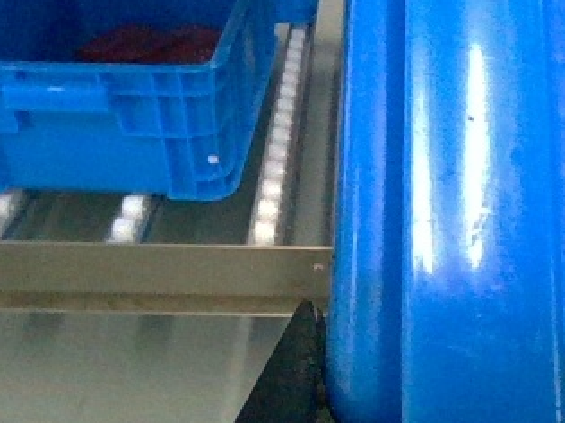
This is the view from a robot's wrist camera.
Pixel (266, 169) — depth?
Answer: Maybe 33.1 inches.
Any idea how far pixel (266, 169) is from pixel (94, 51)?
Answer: The distance is about 12.9 inches.
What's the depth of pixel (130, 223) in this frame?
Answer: Roughly 30.4 inches.
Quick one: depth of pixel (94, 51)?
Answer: Roughly 39.2 inches from the viewpoint.
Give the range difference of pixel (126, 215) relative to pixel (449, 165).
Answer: 28.0 inches behind.
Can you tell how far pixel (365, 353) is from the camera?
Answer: About 3.1 inches.
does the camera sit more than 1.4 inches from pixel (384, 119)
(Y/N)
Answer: Y
